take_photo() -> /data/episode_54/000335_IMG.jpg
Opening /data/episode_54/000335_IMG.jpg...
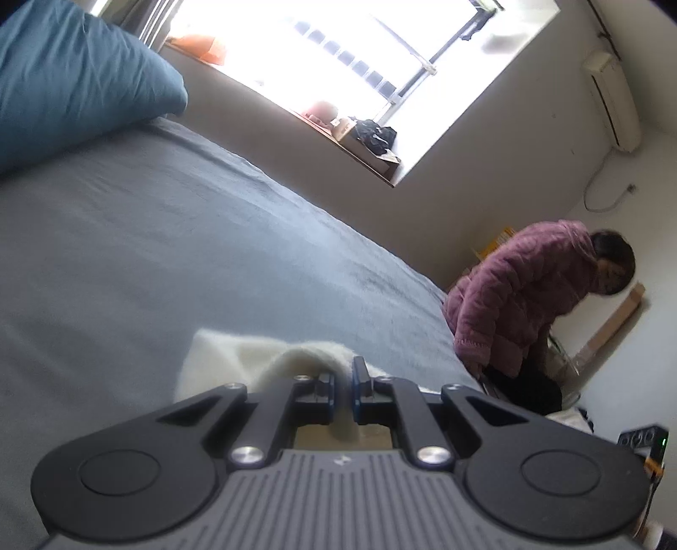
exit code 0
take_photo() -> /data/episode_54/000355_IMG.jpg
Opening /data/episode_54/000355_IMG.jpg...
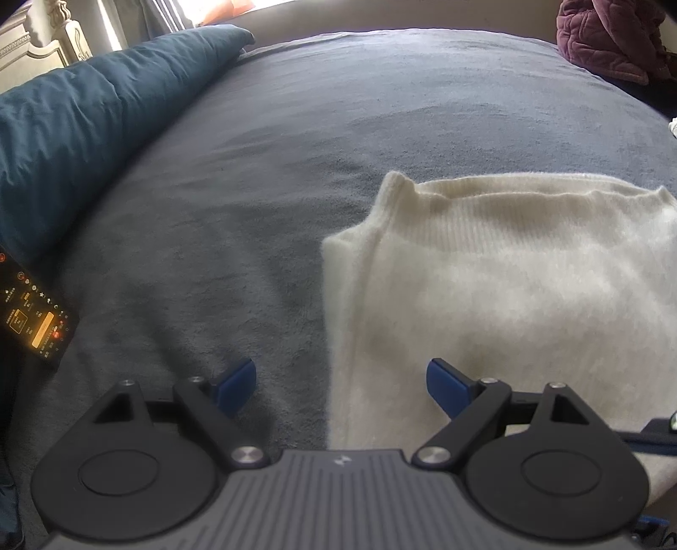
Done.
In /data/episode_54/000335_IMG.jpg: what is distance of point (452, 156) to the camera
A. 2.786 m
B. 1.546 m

B

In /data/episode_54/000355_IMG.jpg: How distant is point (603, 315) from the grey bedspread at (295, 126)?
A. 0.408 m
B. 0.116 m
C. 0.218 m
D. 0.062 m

A

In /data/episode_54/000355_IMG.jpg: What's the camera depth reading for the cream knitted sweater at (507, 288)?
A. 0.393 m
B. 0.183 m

B

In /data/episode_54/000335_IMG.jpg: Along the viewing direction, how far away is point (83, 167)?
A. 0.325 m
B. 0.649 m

A

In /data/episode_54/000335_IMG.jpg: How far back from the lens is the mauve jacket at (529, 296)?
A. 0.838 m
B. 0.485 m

A

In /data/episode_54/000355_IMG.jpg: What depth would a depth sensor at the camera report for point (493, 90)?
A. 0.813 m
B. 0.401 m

B

